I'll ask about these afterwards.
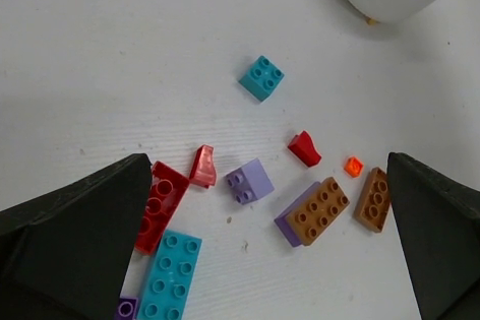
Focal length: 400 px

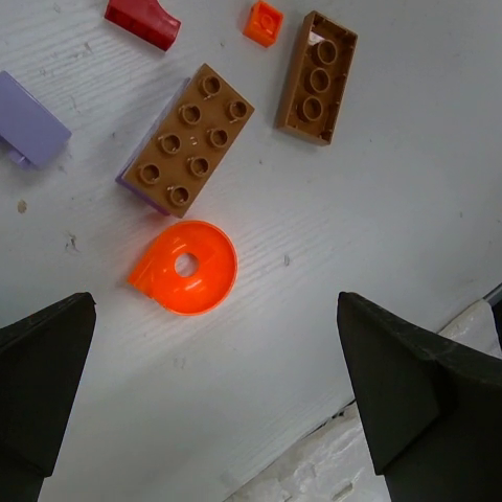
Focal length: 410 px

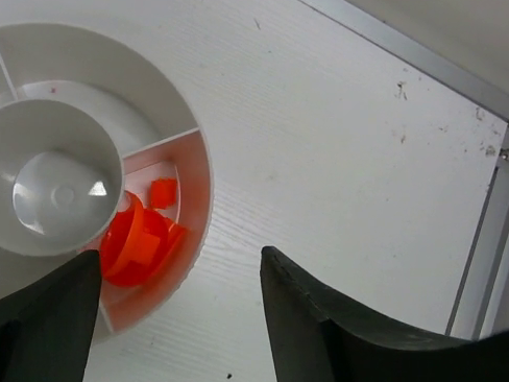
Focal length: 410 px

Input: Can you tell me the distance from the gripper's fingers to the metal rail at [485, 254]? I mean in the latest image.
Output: About 33.9 centimeters.
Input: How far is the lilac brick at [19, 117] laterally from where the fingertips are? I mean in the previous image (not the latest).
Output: Left 7.4 centimeters.
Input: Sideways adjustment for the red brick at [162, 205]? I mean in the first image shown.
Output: Left 8.6 centimeters.
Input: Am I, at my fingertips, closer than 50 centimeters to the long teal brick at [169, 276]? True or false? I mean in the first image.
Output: True.
